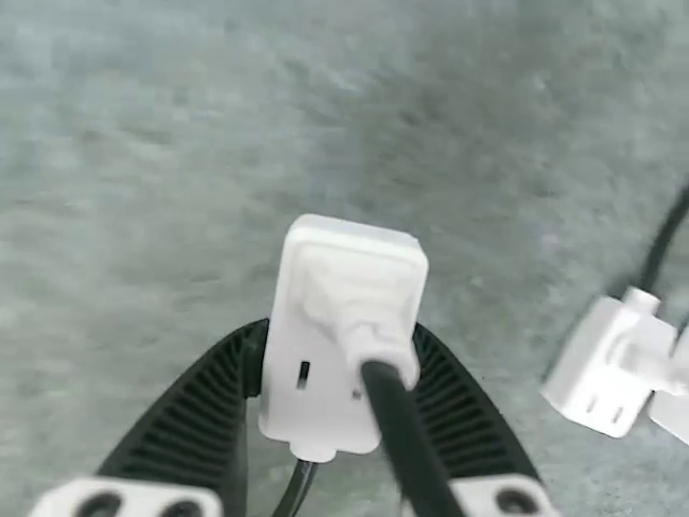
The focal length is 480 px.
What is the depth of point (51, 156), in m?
0.177
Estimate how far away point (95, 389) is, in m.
0.198
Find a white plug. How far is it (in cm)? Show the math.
Pixel: (352, 279)
Edges: (323, 461), (366, 225)
Apparent size = √((366 - 323)² + (461 - 225)²) = 240 px
True size ≈ 5.9 cm
Depth = focal length · true size / apparent size = 480 · 5.9 / 240 = 11.8 cm
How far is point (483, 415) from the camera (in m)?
0.095
